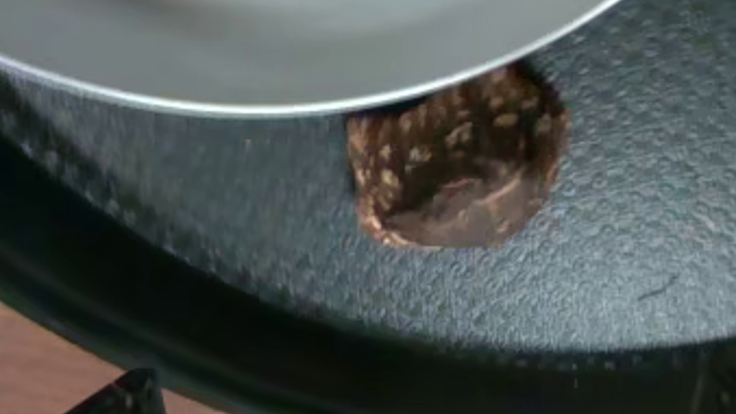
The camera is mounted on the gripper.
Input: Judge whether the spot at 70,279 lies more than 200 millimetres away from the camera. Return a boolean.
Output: False
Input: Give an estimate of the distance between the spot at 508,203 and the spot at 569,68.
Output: That's roughly 32 millimetres.
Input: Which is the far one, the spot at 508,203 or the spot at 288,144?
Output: The spot at 288,144 is further.
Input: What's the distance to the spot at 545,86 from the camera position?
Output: Depth: 134 millimetres.
